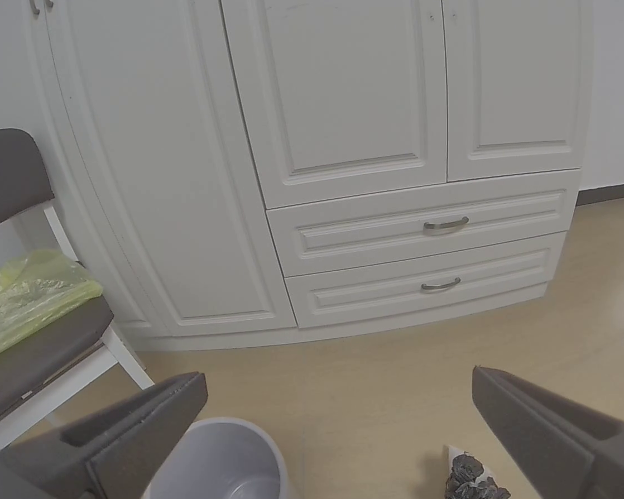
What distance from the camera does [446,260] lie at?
27.03 inches

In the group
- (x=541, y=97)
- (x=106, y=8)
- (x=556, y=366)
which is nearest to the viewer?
(x=106, y=8)

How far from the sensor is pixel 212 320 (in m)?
0.801

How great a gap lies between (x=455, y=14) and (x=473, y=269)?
0.602 m

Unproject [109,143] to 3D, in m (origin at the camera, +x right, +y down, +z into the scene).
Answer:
(-0.440, -0.219, 0.529)

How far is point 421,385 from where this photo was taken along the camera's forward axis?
664mm

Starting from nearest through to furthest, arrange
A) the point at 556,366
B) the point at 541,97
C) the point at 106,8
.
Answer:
the point at 106,8, the point at 541,97, the point at 556,366

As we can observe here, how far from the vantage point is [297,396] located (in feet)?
2.331

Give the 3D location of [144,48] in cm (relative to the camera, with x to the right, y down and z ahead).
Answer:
(-32.5, -37.2, 43.2)

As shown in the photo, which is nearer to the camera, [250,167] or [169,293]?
[250,167]

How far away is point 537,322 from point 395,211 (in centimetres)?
59.4

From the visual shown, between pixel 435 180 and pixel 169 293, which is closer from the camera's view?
pixel 435 180

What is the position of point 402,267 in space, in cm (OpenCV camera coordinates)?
(22.3, 4.5, 69.4)

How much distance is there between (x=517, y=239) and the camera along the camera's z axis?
2.142 feet

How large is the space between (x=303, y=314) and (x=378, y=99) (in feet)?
1.831

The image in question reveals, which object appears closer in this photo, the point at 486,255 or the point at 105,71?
the point at 105,71

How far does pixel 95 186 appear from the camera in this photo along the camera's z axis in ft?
1.905

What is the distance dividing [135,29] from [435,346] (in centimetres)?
102.4

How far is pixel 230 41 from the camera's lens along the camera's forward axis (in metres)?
0.435

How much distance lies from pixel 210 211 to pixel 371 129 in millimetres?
379

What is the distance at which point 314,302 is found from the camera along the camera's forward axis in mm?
757

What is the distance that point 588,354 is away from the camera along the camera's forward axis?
1.882 ft

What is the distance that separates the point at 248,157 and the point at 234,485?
682 mm
